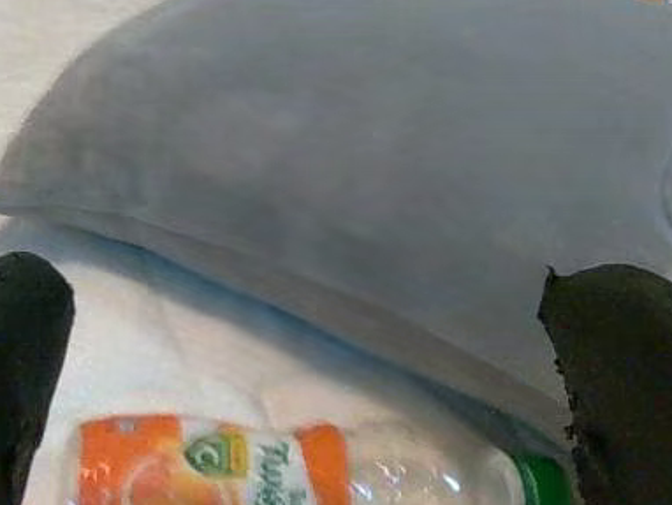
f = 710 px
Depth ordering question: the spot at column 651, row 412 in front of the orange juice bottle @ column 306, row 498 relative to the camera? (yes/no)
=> yes
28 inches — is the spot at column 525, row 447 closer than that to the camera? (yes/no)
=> yes
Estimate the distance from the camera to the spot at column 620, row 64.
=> 11.4 inches
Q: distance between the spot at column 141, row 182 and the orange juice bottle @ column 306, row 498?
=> 6.3 inches
